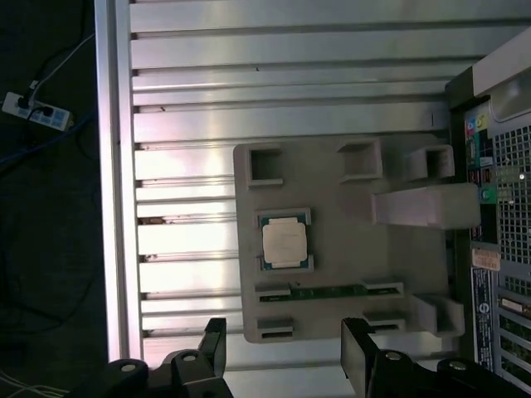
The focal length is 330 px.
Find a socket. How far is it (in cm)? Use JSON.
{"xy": [60, 120], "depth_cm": 115.5}
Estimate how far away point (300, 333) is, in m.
0.34
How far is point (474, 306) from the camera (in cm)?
33.2
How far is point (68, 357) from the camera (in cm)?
116.4
